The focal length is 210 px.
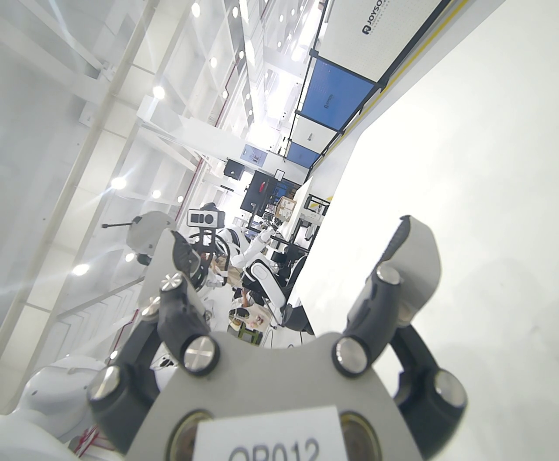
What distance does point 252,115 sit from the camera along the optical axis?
607.0 centimetres

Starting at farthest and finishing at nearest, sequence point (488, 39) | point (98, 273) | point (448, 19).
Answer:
1. point (98, 273)
2. point (448, 19)
3. point (488, 39)

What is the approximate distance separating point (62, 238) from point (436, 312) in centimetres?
557.8

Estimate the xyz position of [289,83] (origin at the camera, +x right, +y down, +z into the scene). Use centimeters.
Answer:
(18.8, -391.2, 563.4)

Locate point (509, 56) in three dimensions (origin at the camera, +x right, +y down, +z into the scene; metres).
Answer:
(0.255, -0.184, 0.220)

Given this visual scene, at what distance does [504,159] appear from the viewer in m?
0.18

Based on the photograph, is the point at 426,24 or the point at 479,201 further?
the point at 426,24

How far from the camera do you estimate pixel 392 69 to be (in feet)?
7.59

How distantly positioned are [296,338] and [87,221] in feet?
14.60

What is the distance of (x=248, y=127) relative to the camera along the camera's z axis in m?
6.17

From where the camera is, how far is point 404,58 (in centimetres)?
216.7

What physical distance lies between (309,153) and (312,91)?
1797 millimetres

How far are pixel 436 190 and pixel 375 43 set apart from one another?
2.76 meters

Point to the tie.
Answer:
[113, 225]

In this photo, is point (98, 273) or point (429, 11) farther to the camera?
point (98, 273)

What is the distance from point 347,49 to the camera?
7.459 feet

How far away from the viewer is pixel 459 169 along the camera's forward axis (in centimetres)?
22.8

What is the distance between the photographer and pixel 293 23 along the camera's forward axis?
517.5cm
